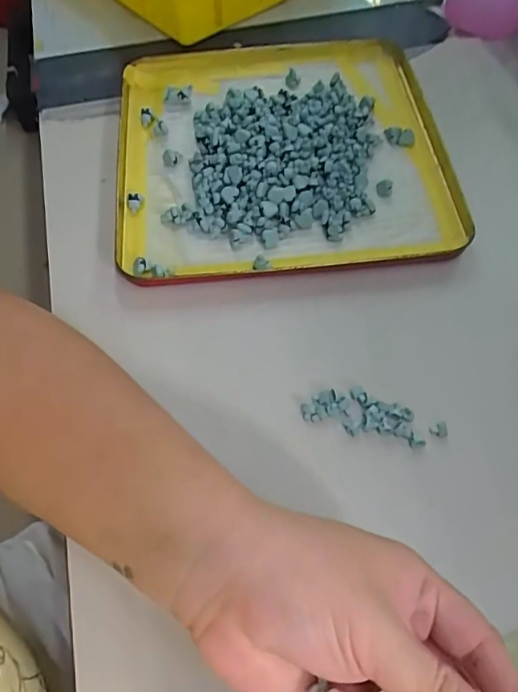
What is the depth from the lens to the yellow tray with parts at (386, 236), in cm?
40.0
